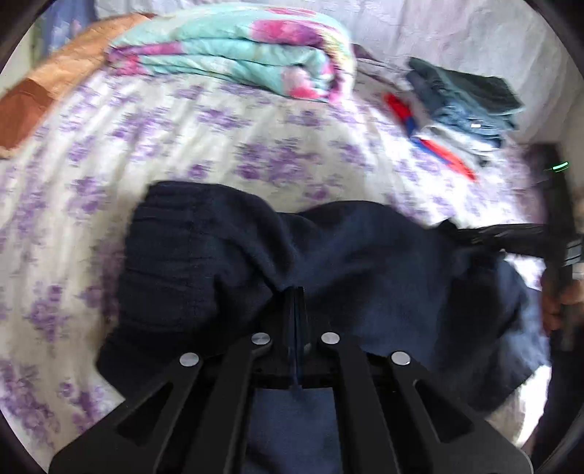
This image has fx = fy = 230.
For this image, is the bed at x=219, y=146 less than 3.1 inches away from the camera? no
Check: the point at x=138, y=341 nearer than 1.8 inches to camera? no
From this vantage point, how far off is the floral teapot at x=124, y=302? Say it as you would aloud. can't see any floral teapot
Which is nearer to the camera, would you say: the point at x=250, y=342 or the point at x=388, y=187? the point at x=250, y=342
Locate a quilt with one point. x=237, y=55
